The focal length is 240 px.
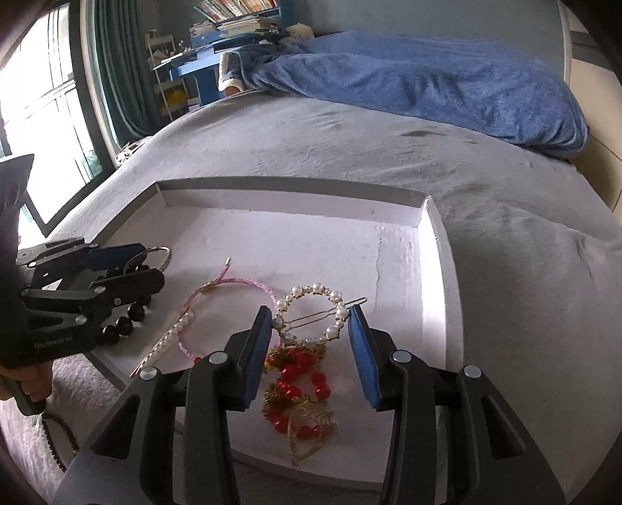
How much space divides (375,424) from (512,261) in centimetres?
18.7

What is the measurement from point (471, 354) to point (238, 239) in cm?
19.7

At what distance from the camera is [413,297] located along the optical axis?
0.145 metres

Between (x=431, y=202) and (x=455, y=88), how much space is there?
0.704 m

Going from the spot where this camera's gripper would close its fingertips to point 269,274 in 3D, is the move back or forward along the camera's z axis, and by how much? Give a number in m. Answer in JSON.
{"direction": "forward", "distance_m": 0.040}

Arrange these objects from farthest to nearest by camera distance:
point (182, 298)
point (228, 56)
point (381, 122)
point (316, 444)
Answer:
point (228, 56)
point (381, 122)
point (182, 298)
point (316, 444)

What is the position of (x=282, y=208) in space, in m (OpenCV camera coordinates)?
(-0.023, -0.043, 0.213)

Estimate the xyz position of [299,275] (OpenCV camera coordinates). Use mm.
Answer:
(-6, 14, 166)

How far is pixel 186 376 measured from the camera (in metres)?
0.071

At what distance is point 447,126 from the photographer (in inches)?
18.57

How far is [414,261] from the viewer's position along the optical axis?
0.541ft

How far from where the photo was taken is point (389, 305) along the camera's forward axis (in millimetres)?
144

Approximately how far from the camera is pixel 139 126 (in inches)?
51.60

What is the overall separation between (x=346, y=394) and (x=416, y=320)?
6.2cm

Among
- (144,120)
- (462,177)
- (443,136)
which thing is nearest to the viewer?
(462,177)

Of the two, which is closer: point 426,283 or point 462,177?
point 426,283

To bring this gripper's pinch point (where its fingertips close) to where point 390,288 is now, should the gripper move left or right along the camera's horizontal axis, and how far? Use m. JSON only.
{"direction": "right", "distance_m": 0.054}

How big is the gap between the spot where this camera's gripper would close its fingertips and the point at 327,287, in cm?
3.4

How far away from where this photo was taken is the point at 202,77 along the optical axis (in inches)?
50.53

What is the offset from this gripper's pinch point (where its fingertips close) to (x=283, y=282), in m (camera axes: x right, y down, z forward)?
(-0.018, -0.018, 0.034)

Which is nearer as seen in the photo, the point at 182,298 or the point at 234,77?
the point at 182,298

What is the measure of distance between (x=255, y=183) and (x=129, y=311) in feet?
0.498

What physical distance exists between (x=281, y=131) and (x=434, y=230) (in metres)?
0.373

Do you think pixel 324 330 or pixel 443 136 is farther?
pixel 443 136

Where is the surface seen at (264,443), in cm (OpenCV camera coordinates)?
(-2.2, 9.4, 9.1)

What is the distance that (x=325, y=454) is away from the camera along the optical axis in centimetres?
8.6

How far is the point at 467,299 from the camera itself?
14.3 cm
